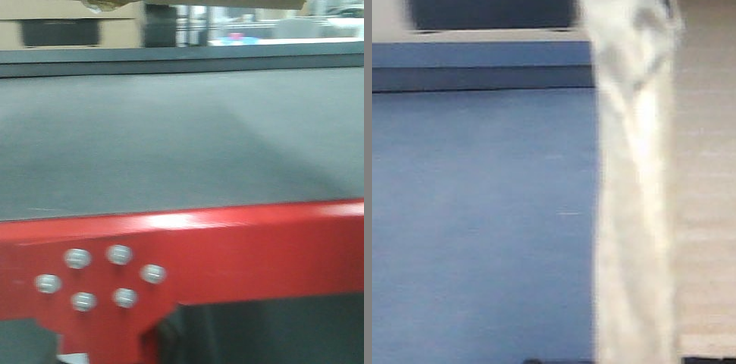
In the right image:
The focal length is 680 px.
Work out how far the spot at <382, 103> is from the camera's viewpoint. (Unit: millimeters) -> 997 mm
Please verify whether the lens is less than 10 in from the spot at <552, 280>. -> no
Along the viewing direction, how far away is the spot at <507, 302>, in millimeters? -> 670 mm
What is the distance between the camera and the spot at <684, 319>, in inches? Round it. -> 10 in
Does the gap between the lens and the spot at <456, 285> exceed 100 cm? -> no
